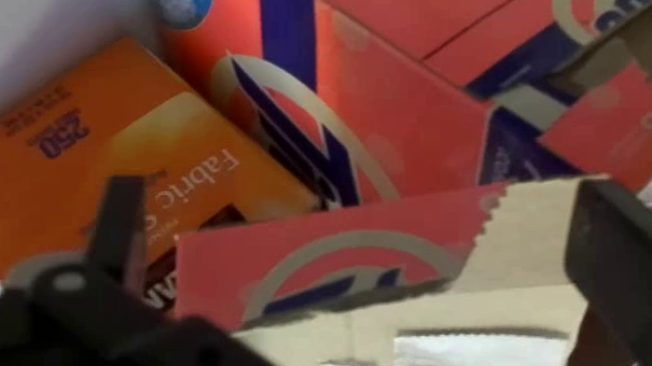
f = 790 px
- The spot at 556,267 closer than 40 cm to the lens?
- yes
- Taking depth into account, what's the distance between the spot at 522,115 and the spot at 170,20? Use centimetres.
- 17.8 cm
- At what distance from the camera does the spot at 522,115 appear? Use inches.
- 8.0 in
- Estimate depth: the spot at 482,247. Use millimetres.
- 178 mm
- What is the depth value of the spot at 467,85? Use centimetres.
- 20.9 cm
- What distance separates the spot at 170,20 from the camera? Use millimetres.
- 329 mm
